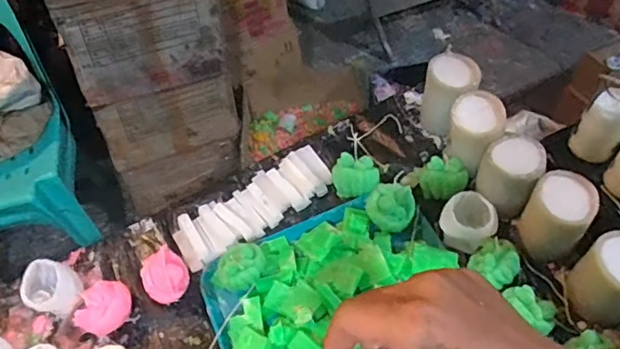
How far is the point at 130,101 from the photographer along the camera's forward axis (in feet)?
4.418

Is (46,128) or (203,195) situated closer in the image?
(203,195)

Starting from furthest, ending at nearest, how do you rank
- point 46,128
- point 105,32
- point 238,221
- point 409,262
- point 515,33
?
point 515,33 → point 46,128 → point 105,32 → point 238,221 → point 409,262

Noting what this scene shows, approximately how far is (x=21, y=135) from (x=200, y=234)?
29.75 inches

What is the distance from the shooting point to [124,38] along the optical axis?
4.033 feet

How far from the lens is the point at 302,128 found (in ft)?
5.630

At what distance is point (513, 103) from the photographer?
1.685 meters

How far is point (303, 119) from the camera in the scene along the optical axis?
1716mm

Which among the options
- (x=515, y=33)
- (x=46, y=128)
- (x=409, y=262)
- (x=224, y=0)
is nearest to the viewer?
(x=409, y=262)

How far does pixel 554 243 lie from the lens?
731 millimetres

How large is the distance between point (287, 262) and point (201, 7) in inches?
28.73

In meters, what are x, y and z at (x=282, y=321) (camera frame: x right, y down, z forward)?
(-0.036, 0.194, 0.726)

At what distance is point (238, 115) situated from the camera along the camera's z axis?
155.3cm

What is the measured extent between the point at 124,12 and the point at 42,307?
69.7 cm

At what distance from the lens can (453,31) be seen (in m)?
2.024

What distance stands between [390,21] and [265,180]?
1278 mm

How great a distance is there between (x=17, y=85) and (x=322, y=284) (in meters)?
0.912

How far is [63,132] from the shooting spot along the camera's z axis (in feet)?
4.495

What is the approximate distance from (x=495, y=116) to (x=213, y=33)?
0.758m

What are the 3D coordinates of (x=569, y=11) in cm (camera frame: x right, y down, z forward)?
(94.4, -59.4, 200.1)

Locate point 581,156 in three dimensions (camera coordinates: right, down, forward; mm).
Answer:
(401, -26, 814)

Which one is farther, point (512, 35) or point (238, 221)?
point (512, 35)

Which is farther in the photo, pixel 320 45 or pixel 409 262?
pixel 320 45
